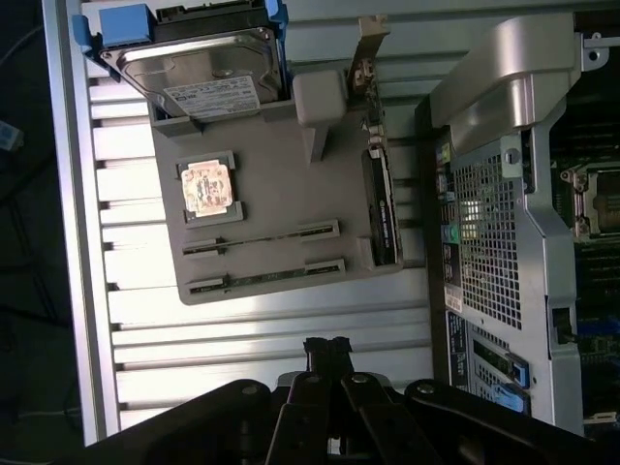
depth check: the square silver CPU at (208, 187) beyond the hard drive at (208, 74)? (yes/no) yes
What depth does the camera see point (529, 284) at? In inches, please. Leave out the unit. 8.6
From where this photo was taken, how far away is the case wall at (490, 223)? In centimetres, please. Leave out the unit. 26.3
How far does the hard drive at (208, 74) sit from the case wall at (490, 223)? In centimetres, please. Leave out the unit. 21.6
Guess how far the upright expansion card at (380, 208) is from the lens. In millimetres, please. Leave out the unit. 290
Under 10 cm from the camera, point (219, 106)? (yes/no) no
